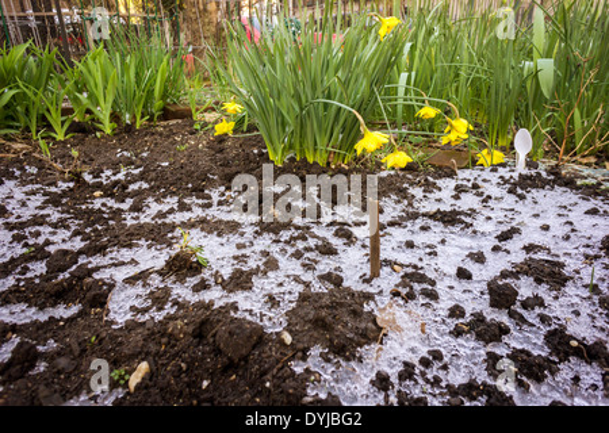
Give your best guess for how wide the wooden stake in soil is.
13 mm
